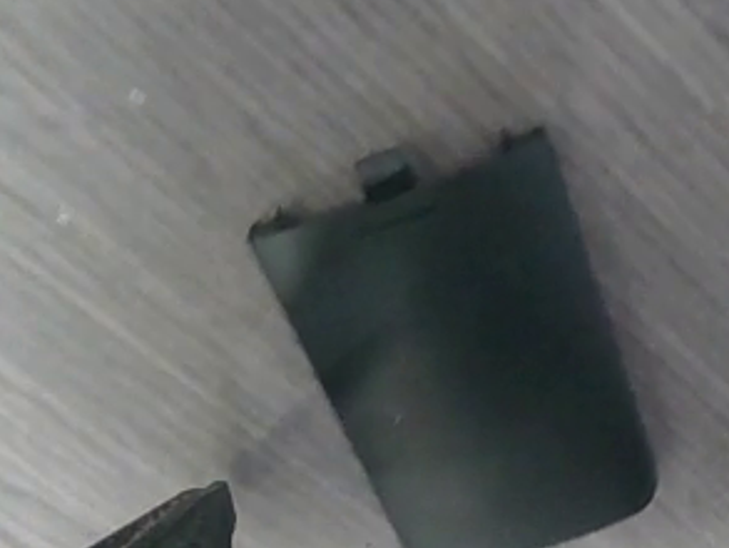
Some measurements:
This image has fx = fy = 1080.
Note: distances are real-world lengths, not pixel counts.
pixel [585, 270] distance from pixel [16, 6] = 0.07 meters
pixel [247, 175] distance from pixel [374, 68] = 0.02 meters
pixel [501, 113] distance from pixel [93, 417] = 0.07 meters
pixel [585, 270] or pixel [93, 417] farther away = Pixel [93, 417]
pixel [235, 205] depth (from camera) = 0.14 meters
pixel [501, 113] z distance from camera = 0.13 meters
